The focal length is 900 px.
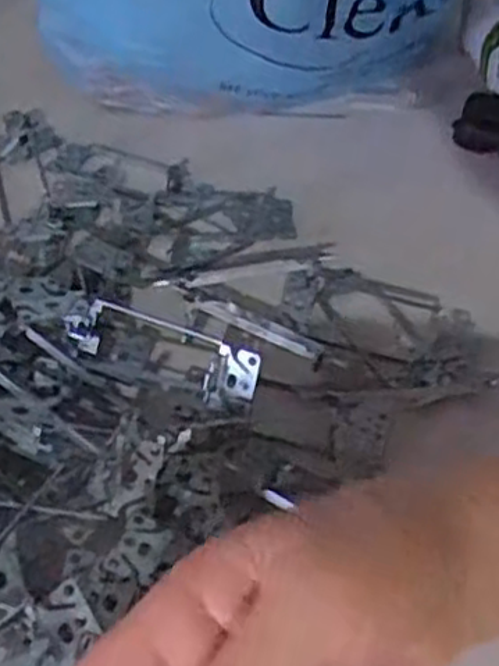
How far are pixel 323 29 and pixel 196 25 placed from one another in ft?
0.265

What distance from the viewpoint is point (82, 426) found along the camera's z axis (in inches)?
16.92

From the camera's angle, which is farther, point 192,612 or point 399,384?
point 399,384

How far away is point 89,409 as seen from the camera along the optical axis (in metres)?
0.440

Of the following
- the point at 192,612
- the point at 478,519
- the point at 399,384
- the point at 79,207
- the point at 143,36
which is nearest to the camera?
the point at 192,612

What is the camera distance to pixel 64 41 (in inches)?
24.32

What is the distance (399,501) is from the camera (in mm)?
279

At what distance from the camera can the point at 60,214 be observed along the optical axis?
51.8 cm

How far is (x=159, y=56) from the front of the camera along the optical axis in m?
0.587

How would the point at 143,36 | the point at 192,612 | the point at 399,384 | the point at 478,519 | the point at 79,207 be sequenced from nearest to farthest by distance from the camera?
the point at 192,612 < the point at 478,519 < the point at 399,384 < the point at 79,207 < the point at 143,36

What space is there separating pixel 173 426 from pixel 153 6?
11.06 inches

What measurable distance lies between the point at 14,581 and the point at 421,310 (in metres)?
0.258

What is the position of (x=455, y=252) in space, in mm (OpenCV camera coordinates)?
(129, -51, 563)

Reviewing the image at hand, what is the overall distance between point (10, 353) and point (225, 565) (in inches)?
8.19

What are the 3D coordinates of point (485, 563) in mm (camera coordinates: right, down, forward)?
(76, 74, 293)

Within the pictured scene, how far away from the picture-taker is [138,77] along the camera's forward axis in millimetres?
602

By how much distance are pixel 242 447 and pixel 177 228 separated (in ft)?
0.539

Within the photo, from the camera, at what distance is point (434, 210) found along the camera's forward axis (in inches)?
23.65

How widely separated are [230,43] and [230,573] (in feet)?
1.294

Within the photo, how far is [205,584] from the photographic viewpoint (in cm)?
26.7

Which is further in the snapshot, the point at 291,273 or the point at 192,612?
the point at 291,273

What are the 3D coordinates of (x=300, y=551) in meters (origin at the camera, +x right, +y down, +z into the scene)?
(0.015, 0.061, 0.259)

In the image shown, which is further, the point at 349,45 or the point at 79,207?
the point at 349,45
